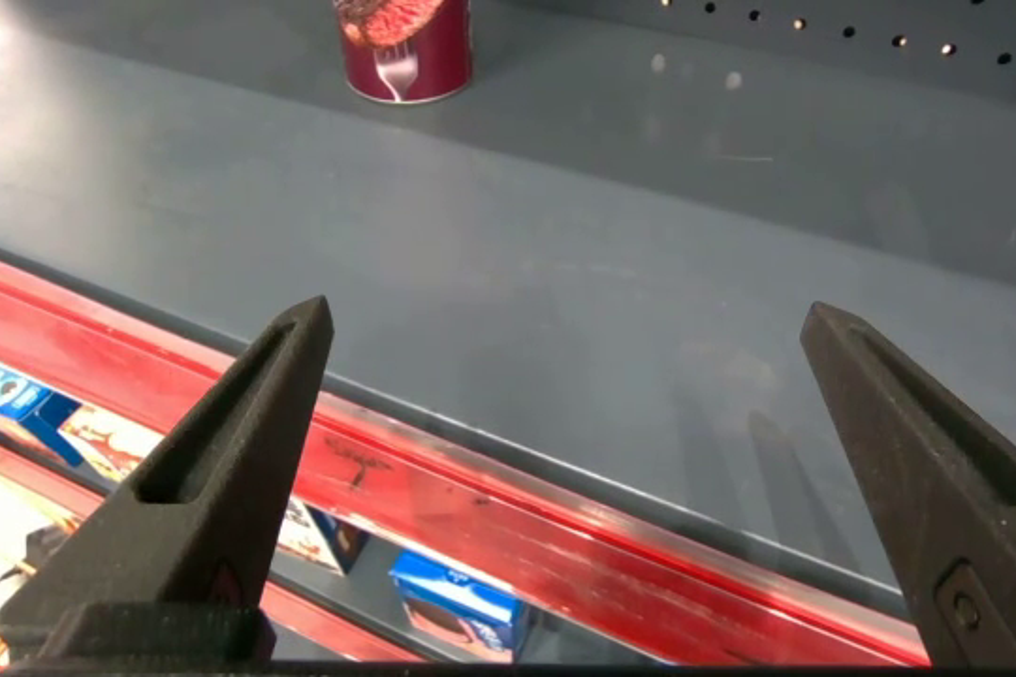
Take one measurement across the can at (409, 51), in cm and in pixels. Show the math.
Real size ≈ 5.9 cm
Endpoints: (343, 51), (471, 51)
Apparent size = 471 − 343 = 128 px
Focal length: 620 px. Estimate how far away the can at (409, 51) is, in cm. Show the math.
Depth = focal length × real size ÷ apparent size = 620 × 5.9 ÷ 128 = 28.6 cm
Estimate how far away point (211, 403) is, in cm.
8.7
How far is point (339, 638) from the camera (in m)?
0.57
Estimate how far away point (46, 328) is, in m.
0.21
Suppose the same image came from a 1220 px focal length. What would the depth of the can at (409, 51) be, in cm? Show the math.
Depth = focal length × real size ÷ apparent size = 1220 × 5.9 ÷ 128 = 56.2 cm
